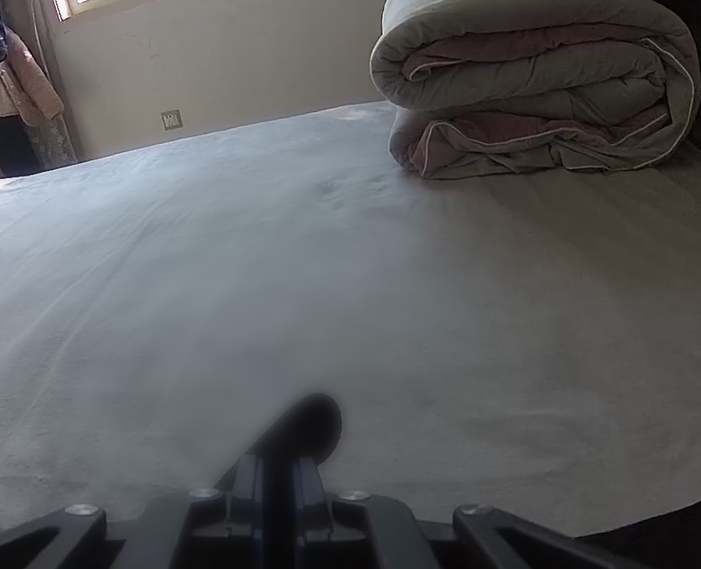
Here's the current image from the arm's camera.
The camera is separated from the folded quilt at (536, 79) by 74.2 cm.
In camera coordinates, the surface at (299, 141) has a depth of 113.7 cm.
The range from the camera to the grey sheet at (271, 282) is 65.1 cm.
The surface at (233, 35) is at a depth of 217.9 cm.
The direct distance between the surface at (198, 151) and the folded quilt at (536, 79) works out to 79.5 cm.
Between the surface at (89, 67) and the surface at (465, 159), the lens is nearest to the surface at (465, 159).
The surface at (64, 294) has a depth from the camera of 72.7 cm.
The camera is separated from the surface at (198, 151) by 124.4 cm.
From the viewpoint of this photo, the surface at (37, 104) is 213.8 cm away.
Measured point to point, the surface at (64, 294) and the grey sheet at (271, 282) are 32.2 cm apart.
